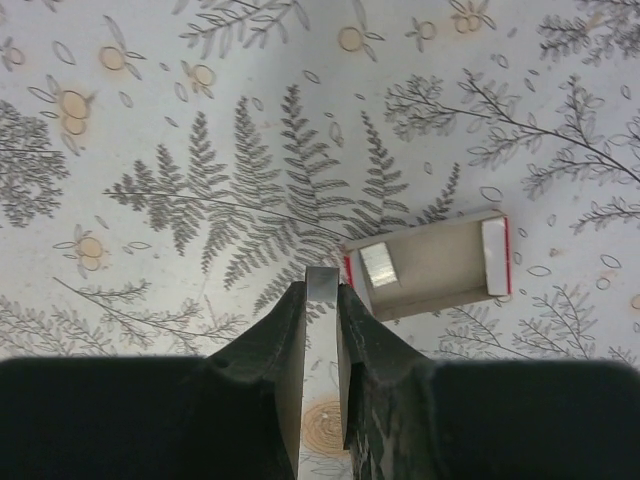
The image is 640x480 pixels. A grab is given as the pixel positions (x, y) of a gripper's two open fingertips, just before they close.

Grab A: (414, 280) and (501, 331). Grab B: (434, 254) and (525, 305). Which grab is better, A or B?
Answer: B

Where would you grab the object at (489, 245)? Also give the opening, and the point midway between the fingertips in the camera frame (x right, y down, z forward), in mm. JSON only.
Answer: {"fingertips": [[465, 165], [477, 334]], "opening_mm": 83, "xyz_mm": [65, 6, 171]}

